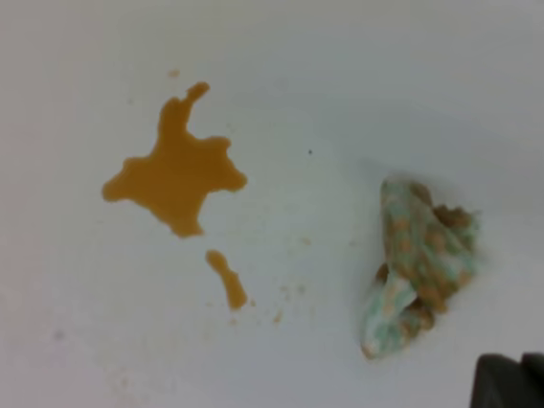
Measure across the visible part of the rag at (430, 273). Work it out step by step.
Real size ≈ 5.9 cm
Endpoints: (379, 267), (470, 279)
Size in pixels = √((470 - 379)² + (279 - 267)²) = 92 px
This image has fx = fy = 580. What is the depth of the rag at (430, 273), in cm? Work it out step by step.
Distance = focal length · real size / size in pixels = 580 · 5.9 / 92 = 37.2 cm
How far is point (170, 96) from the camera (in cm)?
45.6
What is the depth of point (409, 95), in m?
0.456
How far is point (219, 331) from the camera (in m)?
0.388
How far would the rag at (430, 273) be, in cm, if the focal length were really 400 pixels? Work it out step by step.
Distance = focal length · real size / size in pixels = 400 · 5.9 / 92 = 25.7 cm
